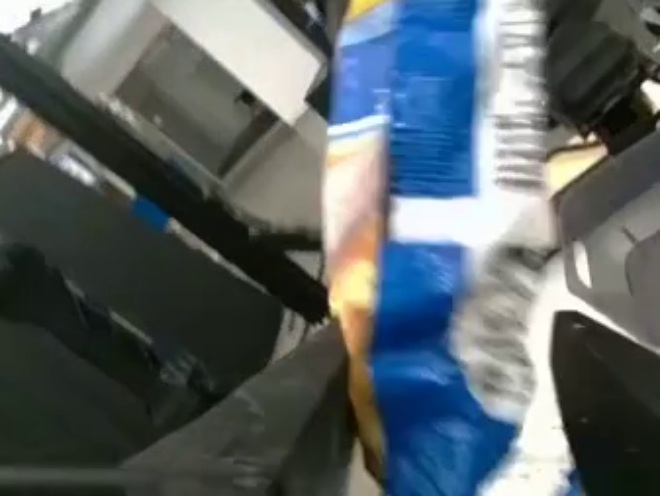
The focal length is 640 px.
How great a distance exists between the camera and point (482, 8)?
92 mm

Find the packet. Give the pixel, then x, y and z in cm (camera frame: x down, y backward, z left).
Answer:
(437, 265), at (0.2, -8.5, -1.5)

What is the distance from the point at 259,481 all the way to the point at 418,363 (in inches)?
1.32

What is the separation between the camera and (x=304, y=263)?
69.9 centimetres

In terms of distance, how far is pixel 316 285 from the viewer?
68.1 centimetres

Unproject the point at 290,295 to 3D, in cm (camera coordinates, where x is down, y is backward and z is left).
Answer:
(4.9, -68.1, 3.9)

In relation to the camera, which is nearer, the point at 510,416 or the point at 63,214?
the point at 510,416

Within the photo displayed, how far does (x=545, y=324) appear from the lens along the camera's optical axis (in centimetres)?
56.0

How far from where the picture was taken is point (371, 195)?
9.0 centimetres

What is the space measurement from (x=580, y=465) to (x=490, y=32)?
0.07 m

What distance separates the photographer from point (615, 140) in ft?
1.81

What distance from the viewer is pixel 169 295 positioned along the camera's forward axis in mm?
3146

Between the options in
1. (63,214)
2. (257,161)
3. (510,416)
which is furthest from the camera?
(257,161)

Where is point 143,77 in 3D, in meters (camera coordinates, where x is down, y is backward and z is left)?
(-1.284, -4.863, 1.383)

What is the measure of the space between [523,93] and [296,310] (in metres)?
0.61

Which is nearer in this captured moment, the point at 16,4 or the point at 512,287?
the point at 512,287

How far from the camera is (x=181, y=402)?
0.80m
